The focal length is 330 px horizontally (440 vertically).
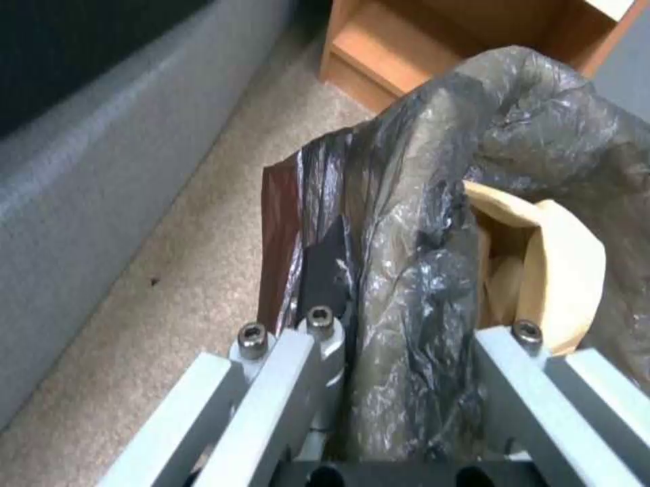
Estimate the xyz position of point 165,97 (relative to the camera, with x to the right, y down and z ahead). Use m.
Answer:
(-0.165, -0.116, 0.344)

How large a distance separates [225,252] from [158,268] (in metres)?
0.082

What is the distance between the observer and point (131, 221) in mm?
367

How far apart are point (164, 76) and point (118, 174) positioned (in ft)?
0.281

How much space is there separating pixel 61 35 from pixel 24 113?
49mm

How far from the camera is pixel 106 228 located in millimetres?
330

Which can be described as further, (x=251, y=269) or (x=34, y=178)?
(x=251, y=269)

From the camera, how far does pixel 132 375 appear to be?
351 millimetres

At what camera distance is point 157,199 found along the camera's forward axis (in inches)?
15.83

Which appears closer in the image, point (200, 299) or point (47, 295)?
point (47, 295)

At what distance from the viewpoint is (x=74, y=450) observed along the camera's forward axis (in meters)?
0.312

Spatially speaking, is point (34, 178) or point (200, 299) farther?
point (200, 299)

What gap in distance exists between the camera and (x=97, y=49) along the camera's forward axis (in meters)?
0.262

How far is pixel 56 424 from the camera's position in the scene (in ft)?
1.037

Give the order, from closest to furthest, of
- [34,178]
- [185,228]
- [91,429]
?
[34,178] → [91,429] → [185,228]

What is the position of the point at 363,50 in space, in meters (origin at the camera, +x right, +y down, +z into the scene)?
(0.072, -0.265, 0.599)

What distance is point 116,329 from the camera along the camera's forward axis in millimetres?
363

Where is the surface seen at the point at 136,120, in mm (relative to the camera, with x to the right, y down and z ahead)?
(-179, -89, 314)

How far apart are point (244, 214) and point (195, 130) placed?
0.341ft

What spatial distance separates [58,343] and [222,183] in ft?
0.784

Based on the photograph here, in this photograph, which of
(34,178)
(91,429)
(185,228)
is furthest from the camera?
(185,228)

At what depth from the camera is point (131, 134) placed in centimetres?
31.5

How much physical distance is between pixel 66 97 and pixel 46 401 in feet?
0.734
